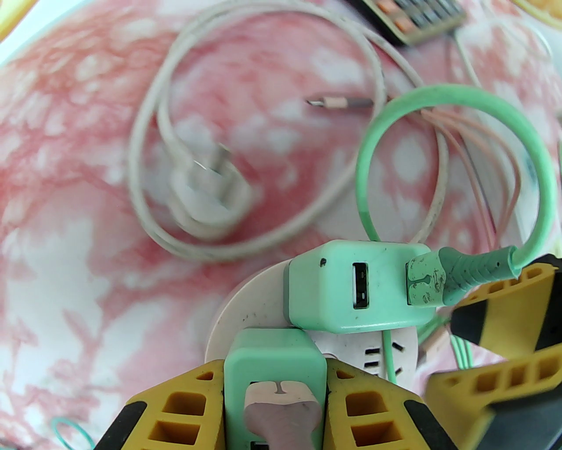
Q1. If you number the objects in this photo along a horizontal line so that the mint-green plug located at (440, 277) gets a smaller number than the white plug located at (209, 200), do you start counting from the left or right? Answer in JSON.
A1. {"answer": "right"}

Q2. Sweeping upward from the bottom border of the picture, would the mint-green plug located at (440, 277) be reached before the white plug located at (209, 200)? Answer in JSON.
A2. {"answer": "yes"}

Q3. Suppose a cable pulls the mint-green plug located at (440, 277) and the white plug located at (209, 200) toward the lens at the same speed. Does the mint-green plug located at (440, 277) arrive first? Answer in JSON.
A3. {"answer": "yes"}

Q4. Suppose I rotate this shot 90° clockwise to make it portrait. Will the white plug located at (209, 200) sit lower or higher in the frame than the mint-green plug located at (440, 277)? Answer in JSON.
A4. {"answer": "higher"}

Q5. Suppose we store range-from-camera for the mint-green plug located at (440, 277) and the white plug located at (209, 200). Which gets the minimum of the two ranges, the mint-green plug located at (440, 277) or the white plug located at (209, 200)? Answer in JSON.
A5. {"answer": "the mint-green plug"}

